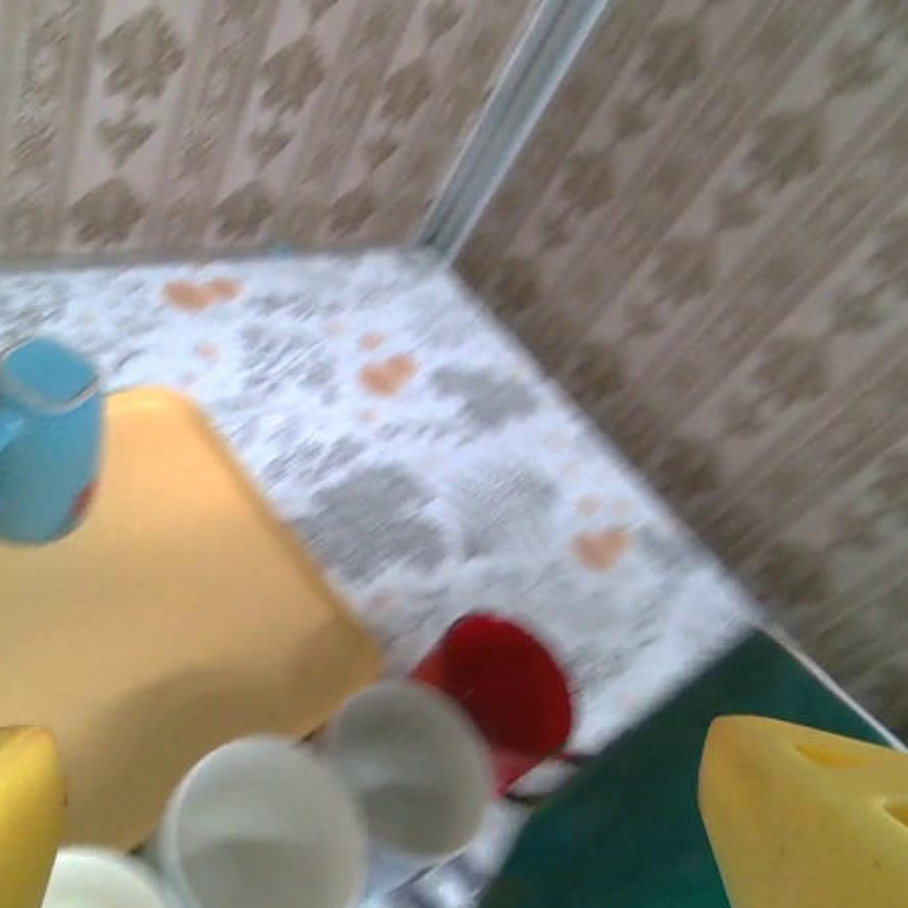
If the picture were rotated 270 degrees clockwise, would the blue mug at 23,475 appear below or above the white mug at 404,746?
below

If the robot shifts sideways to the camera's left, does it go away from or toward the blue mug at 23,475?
toward

